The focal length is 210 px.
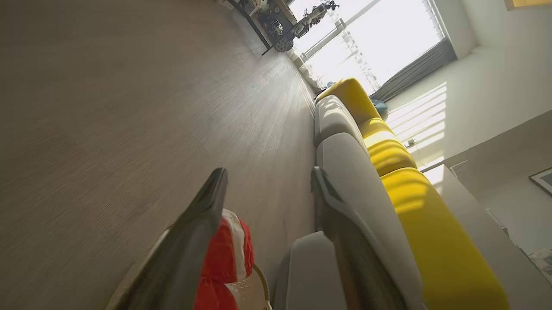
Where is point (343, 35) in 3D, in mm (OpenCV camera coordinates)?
(1154, -1889, 3454)

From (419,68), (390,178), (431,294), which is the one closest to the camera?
(431,294)

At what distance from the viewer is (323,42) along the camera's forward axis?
354.0 cm

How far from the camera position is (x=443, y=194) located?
174.5cm

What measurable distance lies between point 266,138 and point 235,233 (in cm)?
85.2

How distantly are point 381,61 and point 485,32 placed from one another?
145.9 cm

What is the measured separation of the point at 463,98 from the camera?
2558 mm

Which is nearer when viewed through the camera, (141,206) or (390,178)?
(141,206)

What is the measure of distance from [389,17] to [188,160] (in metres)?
3.956

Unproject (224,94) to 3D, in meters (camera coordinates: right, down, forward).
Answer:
(-0.275, -0.296, 1.159)

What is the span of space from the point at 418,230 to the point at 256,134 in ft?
3.969

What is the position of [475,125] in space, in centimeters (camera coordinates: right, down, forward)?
(211.5, -23.8, 212.1)

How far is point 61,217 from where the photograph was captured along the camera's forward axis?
39.1 cm

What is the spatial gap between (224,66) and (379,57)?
320.3 centimetres

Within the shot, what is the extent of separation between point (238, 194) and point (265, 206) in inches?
6.25

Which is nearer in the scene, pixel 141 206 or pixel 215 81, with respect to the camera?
pixel 141 206

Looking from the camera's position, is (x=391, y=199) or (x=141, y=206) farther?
(x=391, y=199)

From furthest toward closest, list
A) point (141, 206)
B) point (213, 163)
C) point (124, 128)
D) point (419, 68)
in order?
point (419, 68) → point (213, 163) → point (124, 128) → point (141, 206)

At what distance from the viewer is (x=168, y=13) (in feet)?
3.686

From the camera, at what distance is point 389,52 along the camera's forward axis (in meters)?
3.481

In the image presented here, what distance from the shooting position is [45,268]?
33.7 centimetres

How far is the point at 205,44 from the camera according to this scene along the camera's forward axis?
1.297 m

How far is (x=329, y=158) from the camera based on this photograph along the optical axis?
1.554 m
